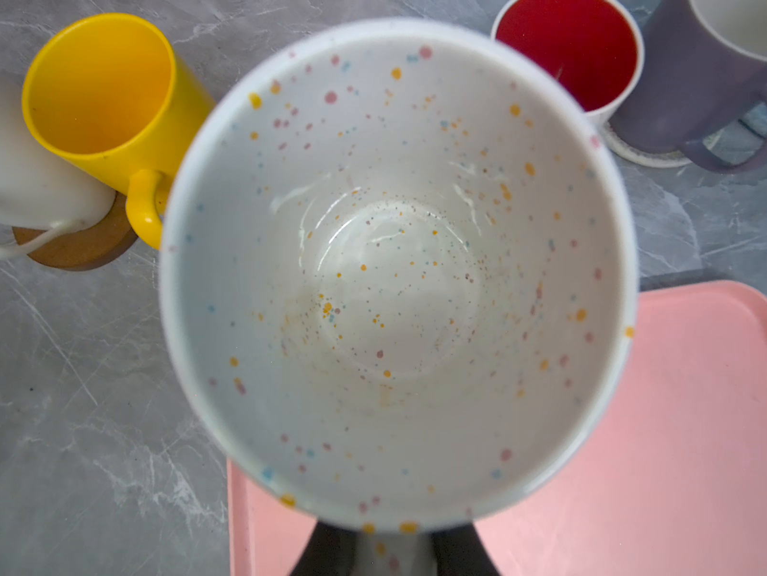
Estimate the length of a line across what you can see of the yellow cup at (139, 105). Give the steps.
Physical size ≈ 7.2 cm
Edges: (81, 168), (182, 61)
Size in the image = sqrt((182 - 81)^2 + (168 - 61)^2) = 147 px
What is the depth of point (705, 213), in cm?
24.7
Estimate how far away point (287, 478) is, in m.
0.061
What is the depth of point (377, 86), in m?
0.074
